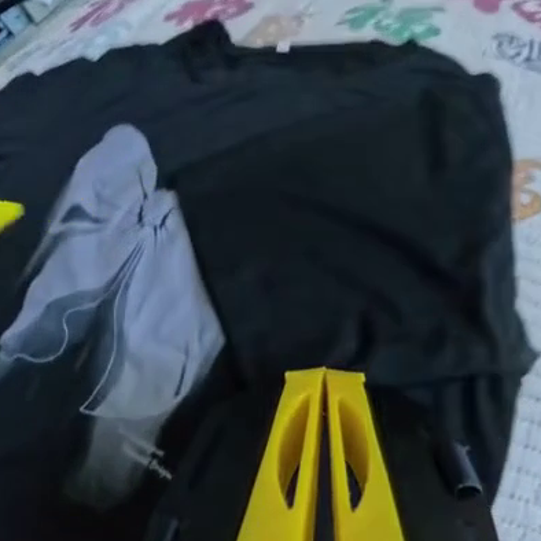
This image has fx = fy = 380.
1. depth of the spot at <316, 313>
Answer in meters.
0.196 m
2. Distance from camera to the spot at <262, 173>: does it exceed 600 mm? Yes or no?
No
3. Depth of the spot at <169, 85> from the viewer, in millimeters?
343 mm
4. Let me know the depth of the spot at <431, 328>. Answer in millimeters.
178 mm
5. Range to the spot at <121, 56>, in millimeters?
400 mm
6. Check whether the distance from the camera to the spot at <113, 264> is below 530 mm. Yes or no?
Yes
